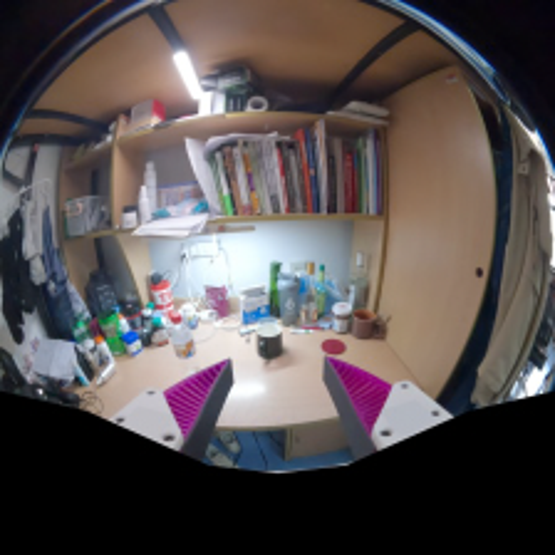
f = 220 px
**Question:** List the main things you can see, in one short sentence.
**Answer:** I can see a desk, shelves, books, bottles, a dark mug, a red disc, hanging clothes, a lit lamp and two gripper fingers.

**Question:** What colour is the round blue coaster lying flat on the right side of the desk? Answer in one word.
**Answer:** Red

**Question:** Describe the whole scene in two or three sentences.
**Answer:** A wooden desk sits in a small nook with shelves above it and a tall wooden panel on the right. The shelf holds a row of books, and many bottles and containers crowd the back and left of the desktop. Clothes hang at the left, and two gripper fingers with magenta ribbed insides reach in from below.

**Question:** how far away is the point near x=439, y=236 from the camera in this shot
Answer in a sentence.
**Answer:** Relative to the camera, the point near x=439, y=236 sits at a depth of 47.9 centimeters.

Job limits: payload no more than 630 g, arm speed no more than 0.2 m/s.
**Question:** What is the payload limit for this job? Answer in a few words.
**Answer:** No more than 630 g

